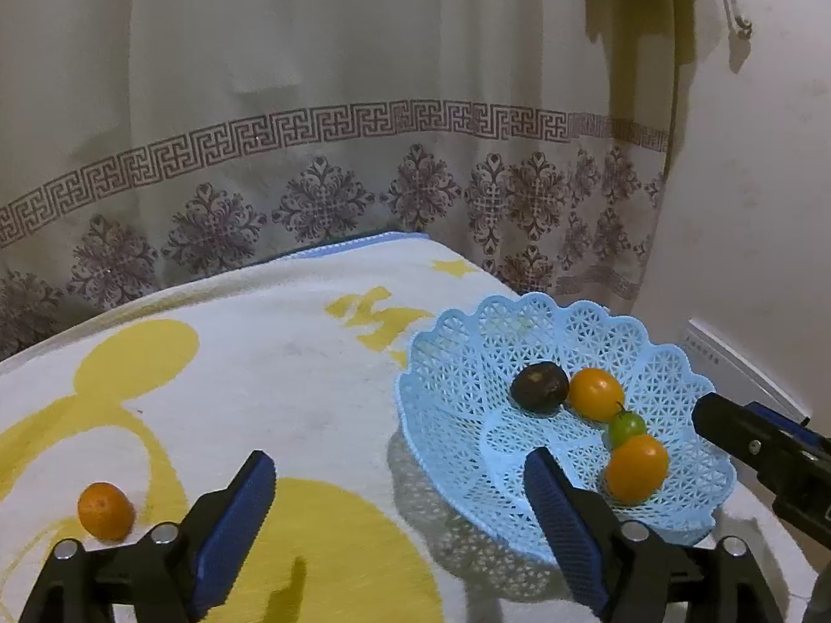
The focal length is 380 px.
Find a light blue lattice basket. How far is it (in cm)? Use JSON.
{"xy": [467, 434], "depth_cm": 24.3}
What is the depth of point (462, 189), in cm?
55.2
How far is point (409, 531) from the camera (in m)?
0.20
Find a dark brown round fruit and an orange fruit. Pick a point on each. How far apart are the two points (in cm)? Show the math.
Dark brown round fruit: at (540, 388), depth ≈ 25.1 cm
Orange fruit: at (637, 467), depth ≈ 18.4 cm
Gap across the image ≈ 5.9 cm
Depth gap = 25.1 - 18.4 = 6.7 cm
Distance = sqrt(gap across the image^2 + depth gap^2) = sqrt(5.9^2 + 6.7^2) = 8.9 cm
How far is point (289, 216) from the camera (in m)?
0.50
